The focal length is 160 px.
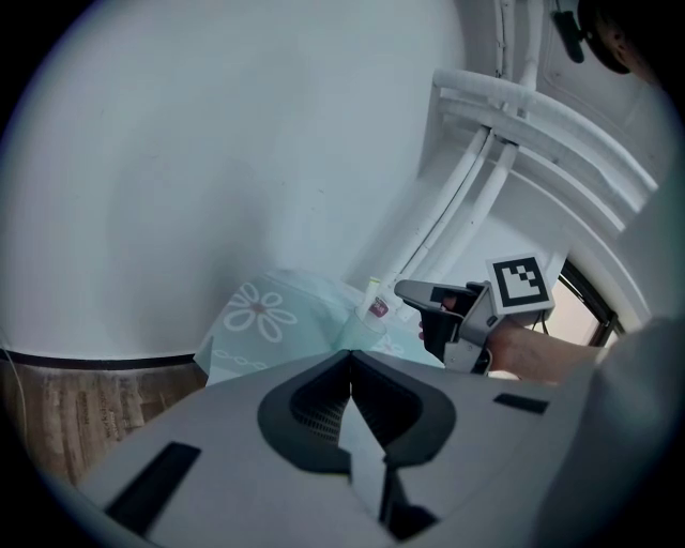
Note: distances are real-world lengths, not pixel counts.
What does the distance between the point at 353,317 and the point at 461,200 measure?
845mm

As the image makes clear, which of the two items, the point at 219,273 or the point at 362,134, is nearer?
the point at 219,273

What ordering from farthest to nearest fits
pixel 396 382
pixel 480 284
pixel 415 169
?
pixel 415 169
pixel 480 284
pixel 396 382

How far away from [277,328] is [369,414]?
0.240 metres

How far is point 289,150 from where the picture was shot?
1.382ft

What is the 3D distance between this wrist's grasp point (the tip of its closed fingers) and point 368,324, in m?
0.185

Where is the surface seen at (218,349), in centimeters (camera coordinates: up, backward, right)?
(-10.2, -17.2, -16.8)

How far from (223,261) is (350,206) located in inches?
23.57

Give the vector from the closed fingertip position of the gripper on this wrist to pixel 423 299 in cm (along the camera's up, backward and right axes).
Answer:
(2.0, -8.5, 9.4)

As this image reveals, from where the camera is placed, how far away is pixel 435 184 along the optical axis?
3.010ft

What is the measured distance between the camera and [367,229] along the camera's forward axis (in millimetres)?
963

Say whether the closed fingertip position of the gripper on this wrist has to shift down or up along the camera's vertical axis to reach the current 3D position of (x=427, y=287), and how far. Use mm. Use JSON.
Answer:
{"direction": "up", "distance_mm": 36}

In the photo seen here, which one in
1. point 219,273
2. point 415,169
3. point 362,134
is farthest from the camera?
point 415,169

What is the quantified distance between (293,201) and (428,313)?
21.89 inches

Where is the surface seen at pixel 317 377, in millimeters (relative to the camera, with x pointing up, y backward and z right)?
(-51, -70, -13)

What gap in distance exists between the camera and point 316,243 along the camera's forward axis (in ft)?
2.469

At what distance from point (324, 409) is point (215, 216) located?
0.541 meters

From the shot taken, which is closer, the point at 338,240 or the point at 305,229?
the point at 305,229

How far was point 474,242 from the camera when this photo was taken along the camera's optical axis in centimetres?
78.0

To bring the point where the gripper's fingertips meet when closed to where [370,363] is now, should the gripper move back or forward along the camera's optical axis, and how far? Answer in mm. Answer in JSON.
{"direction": "back", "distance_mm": 23}

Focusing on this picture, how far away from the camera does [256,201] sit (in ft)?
1.486

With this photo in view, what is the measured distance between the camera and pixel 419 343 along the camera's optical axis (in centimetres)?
62.3

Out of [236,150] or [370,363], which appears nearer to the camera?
[370,363]

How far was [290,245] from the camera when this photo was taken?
65.4cm

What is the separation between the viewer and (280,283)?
0.417 meters

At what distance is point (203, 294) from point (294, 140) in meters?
0.619

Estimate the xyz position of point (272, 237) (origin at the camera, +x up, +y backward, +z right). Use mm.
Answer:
(138, -571, -272)
